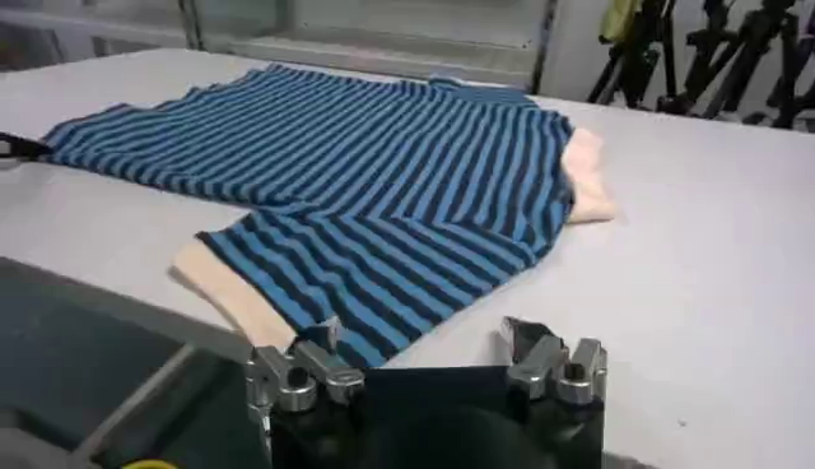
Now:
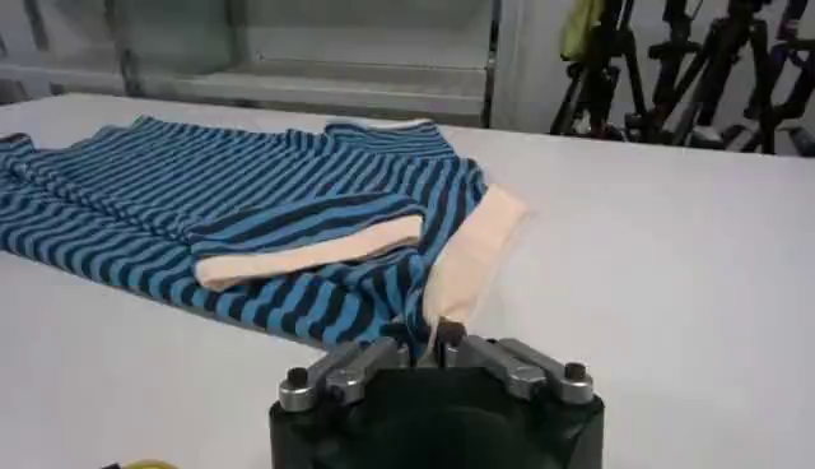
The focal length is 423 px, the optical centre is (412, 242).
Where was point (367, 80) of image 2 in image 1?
[414, 52]
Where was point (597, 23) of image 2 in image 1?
[639, 9]
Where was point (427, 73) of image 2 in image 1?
[470, 48]
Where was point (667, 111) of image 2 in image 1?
[696, 96]
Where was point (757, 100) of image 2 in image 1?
[780, 89]
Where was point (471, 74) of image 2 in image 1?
[512, 52]
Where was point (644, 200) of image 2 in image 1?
[701, 159]
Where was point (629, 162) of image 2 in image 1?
[682, 131]
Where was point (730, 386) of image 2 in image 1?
[781, 268]
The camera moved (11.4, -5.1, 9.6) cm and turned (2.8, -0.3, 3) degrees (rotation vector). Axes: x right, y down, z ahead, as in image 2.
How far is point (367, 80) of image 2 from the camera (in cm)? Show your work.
Match in image 1: (414, 52)
Lens distortion: small
With the camera's turn undone = (414, 52) rotated by (-2.8, 0.3, -3) degrees = (407, 76)
Parallax in x = 407 - 367 = 40 px
Pixels from centre = 407 - 412 = -5 px
Depth = (focal length * move right - pixels from centre * move ahead) / parallax = (423 * 11.4 - (-5) * 9.6) / 40 = (4822.2 - (-48)) / 40 = 4870.2 / 40 = 121.8 cm
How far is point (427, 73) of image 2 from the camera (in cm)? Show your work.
Match in image 1: (470, 48)
Lens distortion: small
With the camera's turn undone = (470, 48) rotated by (-2.8, 0.3, -3) degrees = (462, 70)
Parallax in x = 462 - 427 = 35 px
Pixels from centre = 462 - 412 = 50 px
Depth = (focal length * move right - pixels from centre * move ahead) / parallax = (423 * 11.4 - 50 * 9.6) / 35 = (4822.2 - 480) / 35 = 4342.2 / 35 = 124.1 cm
